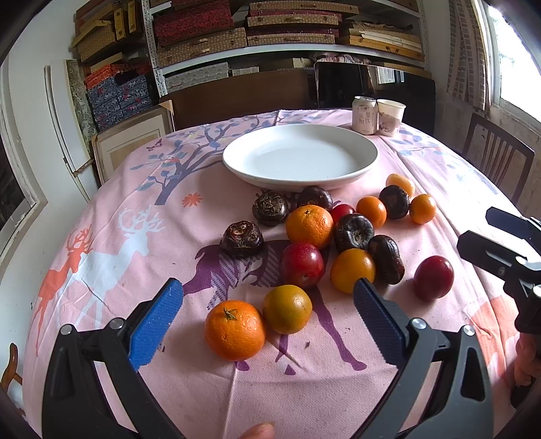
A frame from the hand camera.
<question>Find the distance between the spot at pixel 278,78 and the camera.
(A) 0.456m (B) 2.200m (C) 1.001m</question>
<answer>(C) 1.001m</answer>
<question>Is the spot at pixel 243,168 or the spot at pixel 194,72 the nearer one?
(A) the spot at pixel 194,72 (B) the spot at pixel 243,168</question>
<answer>(B) the spot at pixel 243,168</answer>
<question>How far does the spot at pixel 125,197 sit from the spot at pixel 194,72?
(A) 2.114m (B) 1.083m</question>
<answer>(B) 1.083m</answer>
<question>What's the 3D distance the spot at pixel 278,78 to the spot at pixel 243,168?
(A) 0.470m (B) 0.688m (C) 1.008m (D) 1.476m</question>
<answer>(C) 1.008m</answer>
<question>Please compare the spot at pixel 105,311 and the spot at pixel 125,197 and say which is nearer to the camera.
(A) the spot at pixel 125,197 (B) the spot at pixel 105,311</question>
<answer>(B) the spot at pixel 105,311</answer>
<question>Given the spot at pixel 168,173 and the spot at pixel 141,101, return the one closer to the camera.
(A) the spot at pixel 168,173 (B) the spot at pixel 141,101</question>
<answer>(A) the spot at pixel 168,173</answer>
